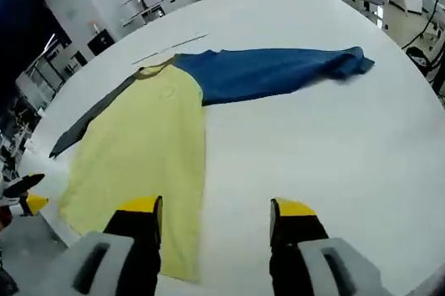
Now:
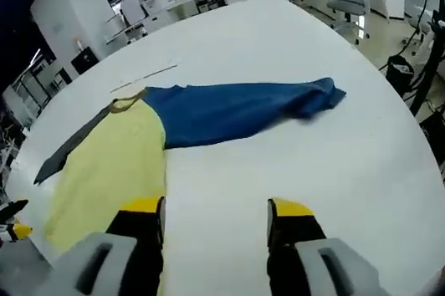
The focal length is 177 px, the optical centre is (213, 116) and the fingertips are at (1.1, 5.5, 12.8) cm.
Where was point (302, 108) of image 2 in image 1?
[337, 69]
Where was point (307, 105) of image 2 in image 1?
[341, 67]
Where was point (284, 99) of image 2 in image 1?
[319, 61]
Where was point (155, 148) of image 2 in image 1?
[192, 106]
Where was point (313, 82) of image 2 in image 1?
[343, 50]
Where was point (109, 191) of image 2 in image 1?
[136, 157]
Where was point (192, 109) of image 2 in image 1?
[227, 71]
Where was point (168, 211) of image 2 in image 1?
[208, 175]
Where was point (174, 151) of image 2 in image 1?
[213, 107]
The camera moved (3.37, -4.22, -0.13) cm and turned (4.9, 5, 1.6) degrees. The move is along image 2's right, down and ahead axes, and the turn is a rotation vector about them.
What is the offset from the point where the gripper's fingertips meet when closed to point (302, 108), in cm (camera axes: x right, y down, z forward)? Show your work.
Same point in image 1: (337, 69)
Lens distortion: too large to triangulate
Estimated depth ≈ 22.6 cm
Right of the camera ≈ 12.5 cm
Down from the camera ≈ -1.2 cm
From the fingertips = (right, down, depth) - fingertips = (12.5, -1.2, 22.6) - (1.1, 5.5, 12.8) = (11.4, -6.7, 9.8) cm
Is that point where the fingertips would close? no
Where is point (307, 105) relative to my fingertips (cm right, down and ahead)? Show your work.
Same point in image 1: (341, 67)
Lens distortion: too large to triangulate
Estimated depth ≈ 22.3 cm
Right of the camera ≈ 13.2 cm
Down from the camera ≈ -1.6 cm
From the fingertips = (right, down, depth) - fingertips = (13.2, -1.6, 22.3) - (1.1, 5.5, 12.8) = (12.1, -7.1, 9.5) cm
Is that point where the fingertips would close? no
